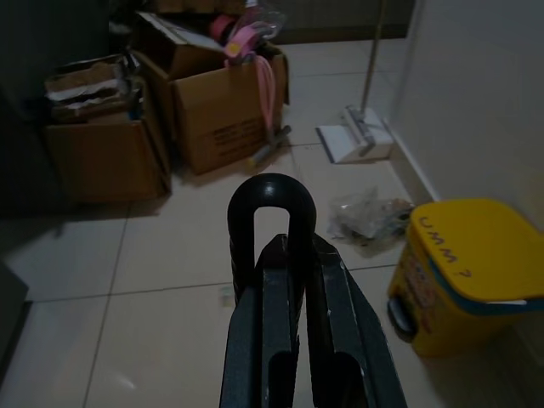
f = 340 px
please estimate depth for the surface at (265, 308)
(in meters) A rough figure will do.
around 0.07 meters
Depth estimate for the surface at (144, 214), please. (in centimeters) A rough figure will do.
around 104 centimeters
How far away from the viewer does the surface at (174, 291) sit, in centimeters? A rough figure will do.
around 87 centimeters
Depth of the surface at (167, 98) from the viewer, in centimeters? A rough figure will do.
around 98 centimeters
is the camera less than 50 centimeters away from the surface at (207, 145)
no
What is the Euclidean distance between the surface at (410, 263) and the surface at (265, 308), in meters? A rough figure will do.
around 0.70 meters
